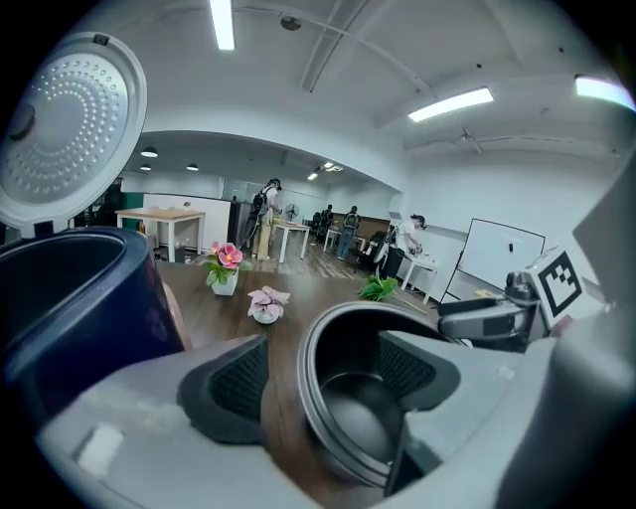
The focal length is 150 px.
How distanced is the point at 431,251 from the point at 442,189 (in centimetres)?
127.1

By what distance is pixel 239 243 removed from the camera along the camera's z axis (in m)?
2.766

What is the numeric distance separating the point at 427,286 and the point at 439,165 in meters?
2.555

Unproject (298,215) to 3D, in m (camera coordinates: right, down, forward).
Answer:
(-0.884, -1.618, 5.191)

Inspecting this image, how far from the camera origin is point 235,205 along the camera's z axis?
226.2 cm

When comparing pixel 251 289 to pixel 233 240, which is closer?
pixel 251 289

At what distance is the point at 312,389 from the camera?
86 millimetres

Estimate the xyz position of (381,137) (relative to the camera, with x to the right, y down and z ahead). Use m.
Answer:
(1.222, -2.609, 2.545)

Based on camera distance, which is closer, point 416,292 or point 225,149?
point 416,292

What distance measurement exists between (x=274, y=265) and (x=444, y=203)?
344.3 cm

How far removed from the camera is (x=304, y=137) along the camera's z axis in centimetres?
218.2

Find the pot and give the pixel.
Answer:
(357, 417)

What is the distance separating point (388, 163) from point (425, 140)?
3.235 ft

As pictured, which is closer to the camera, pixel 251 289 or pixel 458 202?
pixel 251 289

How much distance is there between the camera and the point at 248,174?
4.366 meters

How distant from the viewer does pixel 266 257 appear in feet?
9.148

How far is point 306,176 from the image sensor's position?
4833 mm

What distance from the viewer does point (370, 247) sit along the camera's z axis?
3458 mm
